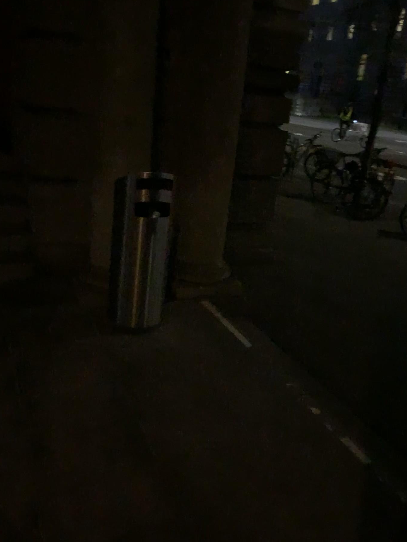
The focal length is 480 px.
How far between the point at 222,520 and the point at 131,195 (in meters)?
1.74

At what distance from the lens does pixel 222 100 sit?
3292 millimetres

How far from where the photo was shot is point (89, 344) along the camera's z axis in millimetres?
2905

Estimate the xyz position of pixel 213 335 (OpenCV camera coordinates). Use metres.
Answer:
(0.07, 0.43, 3.22)

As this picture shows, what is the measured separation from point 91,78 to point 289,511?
9.61ft

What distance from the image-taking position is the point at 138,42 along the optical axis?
2.92 m

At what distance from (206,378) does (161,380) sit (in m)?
0.26

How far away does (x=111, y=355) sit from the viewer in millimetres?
2820

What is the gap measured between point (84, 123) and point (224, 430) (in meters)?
2.50

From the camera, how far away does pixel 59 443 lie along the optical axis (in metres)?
2.10

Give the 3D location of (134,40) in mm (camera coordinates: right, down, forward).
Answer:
(-426, -1422, 2903)

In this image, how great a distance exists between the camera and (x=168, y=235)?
3.38 metres

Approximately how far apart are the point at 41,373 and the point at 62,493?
32.9 inches

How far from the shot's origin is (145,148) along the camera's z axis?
3222 millimetres

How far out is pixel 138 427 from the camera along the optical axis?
7.37ft

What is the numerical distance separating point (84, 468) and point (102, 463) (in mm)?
75

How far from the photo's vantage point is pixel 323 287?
184 inches

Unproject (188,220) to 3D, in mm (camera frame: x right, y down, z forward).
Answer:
(-116, -390, 3661)
